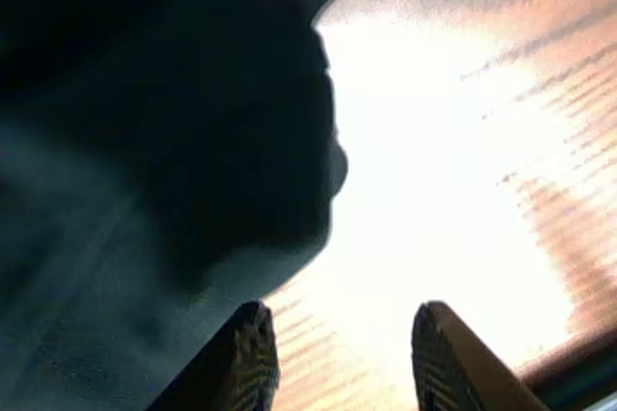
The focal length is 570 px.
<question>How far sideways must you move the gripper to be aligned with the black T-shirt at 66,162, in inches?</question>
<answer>Left 3.0in.</answer>
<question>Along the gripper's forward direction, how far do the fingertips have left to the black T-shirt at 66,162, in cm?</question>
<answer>6.4cm.</answer>
